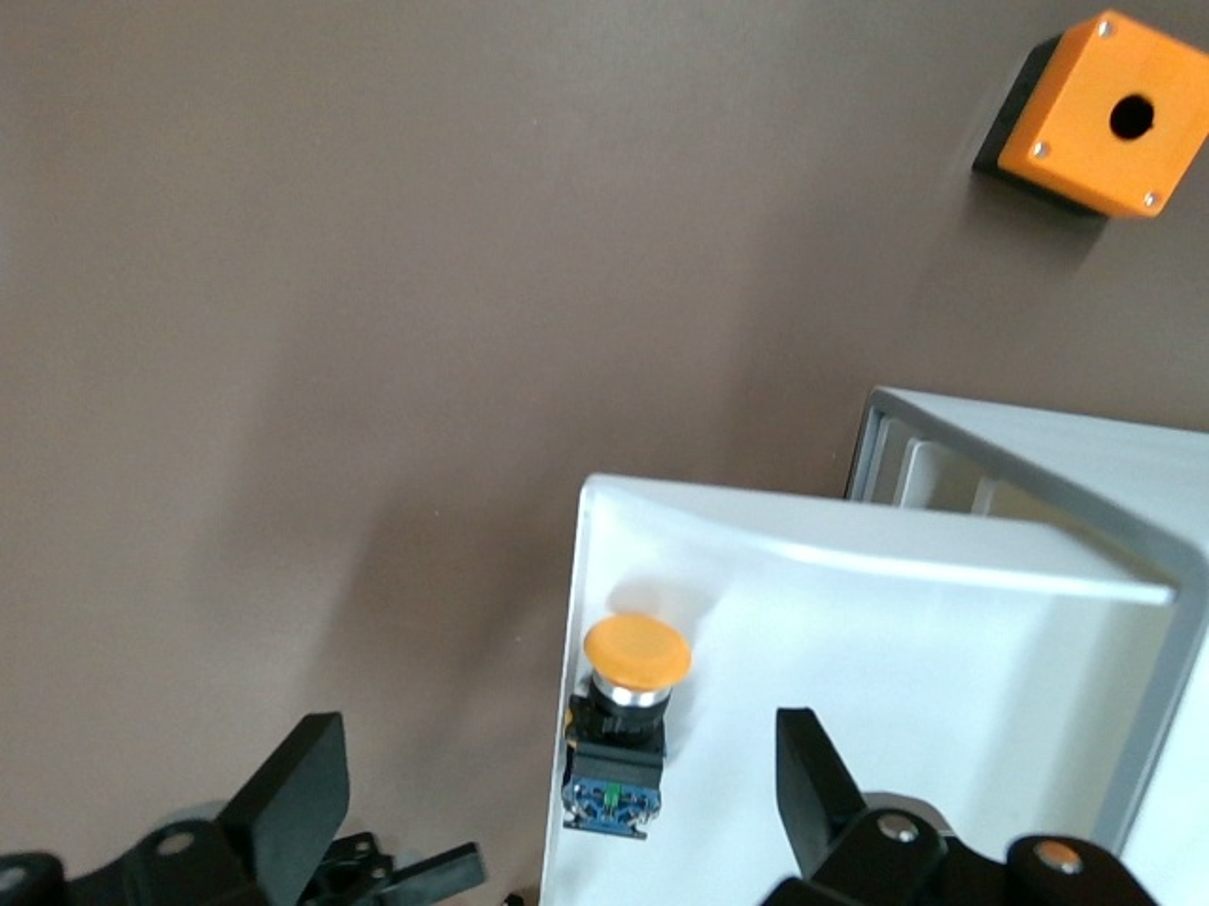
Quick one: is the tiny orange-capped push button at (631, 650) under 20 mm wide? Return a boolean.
False
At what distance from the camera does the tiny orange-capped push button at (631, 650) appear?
259 mm.
